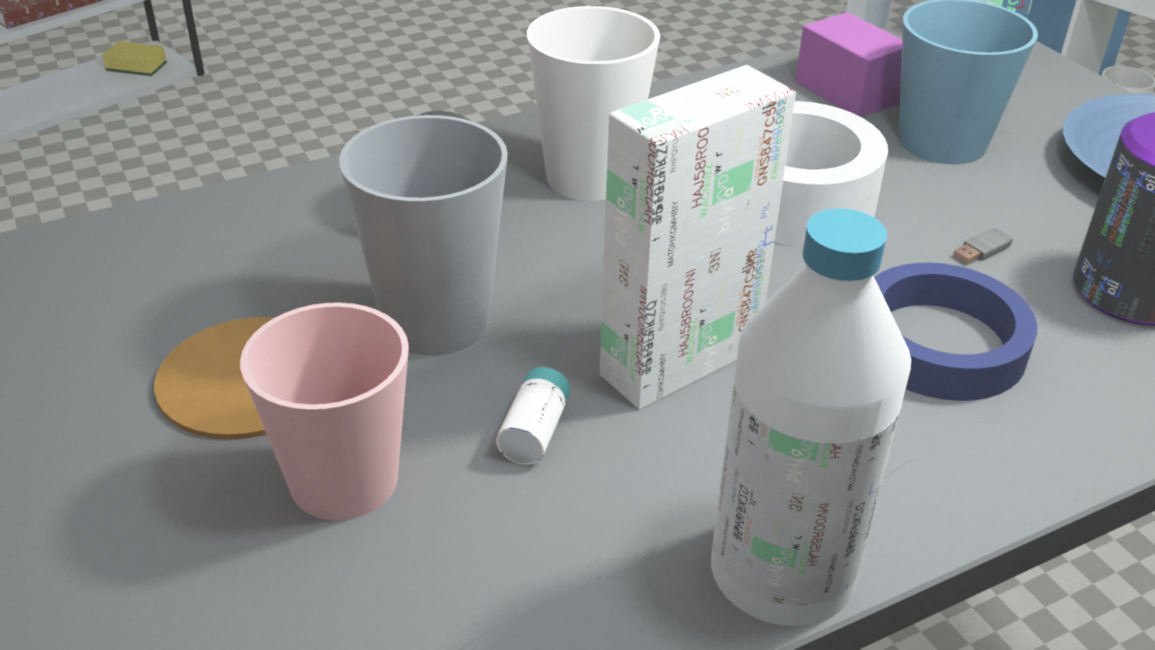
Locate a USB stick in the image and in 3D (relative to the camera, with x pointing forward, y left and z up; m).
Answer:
(982, 246), at (0.776, -0.264, 0.051)

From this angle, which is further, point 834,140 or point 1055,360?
point 834,140

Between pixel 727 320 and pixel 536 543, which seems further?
pixel 727 320

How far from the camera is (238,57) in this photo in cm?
261.1

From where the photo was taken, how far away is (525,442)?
0.613 metres

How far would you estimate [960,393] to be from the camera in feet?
2.182

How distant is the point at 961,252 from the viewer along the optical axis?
2.533 feet

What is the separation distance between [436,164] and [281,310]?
13.2 centimetres

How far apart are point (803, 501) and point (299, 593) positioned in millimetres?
237

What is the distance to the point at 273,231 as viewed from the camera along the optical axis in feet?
2.589

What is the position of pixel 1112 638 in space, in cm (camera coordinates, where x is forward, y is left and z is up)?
(143.7, -64.4, -37.7)

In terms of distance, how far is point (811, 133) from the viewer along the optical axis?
2.741 feet

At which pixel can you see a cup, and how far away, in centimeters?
[428,236], 62.7 centimeters

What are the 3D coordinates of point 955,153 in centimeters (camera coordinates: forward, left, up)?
(86.3, -27.4, 12.4)

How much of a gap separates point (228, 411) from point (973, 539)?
0.394 meters

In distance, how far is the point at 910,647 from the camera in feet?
4.664

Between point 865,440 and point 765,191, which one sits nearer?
point 865,440

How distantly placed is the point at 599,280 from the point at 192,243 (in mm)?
266

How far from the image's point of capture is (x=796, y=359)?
463mm
